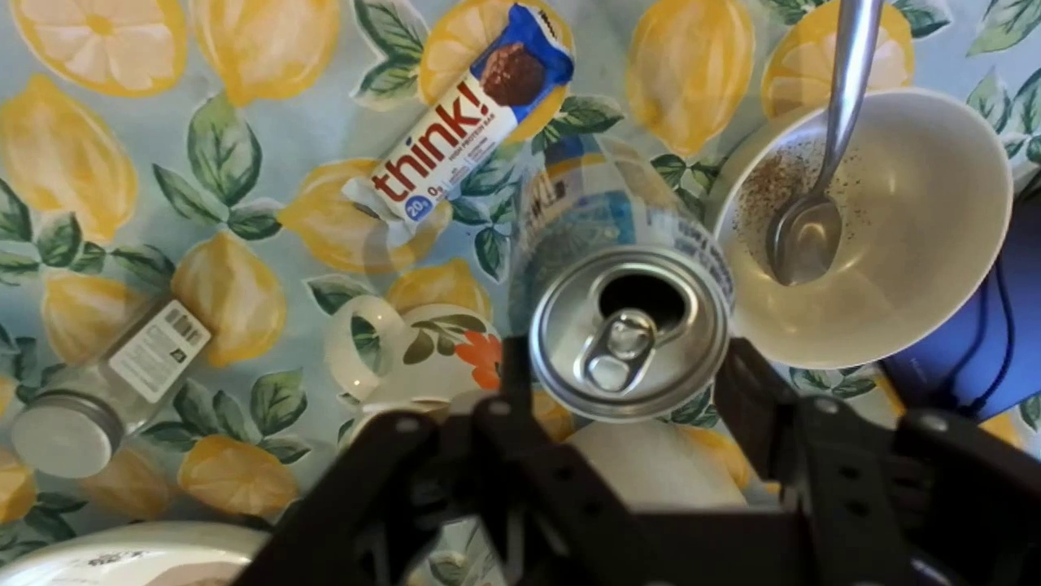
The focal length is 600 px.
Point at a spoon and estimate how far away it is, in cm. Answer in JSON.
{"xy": [803, 234], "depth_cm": 33.6}
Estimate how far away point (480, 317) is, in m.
0.36
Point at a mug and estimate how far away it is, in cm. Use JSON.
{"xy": [439, 340], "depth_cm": 31.6}
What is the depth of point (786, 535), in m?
0.09
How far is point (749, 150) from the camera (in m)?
0.29
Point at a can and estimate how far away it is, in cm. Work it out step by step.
Position in the image: (623, 282)
Opposite edges: (515, 271), (733, 289)
Size in pixels = sqrt((733 - 515)**2 + (289 - 271)**2) = 219 px
Actual size ~ 6.0 cm
Distance = focal length * actual size / size in pixels = 600 * 6.0 / 219 = 16.4 cm
